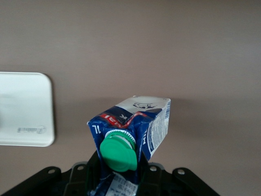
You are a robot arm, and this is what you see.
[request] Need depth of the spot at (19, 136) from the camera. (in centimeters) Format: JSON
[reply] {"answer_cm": 47.6}
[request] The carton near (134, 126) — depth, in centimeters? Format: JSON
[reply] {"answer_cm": 14.4}
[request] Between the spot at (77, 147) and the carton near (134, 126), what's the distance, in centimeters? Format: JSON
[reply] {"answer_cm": 39.7}
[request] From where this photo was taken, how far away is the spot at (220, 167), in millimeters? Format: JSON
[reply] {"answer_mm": 478}
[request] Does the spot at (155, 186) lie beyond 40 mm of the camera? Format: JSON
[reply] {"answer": true}
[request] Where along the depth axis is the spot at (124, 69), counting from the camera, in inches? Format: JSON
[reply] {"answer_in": 17.1}
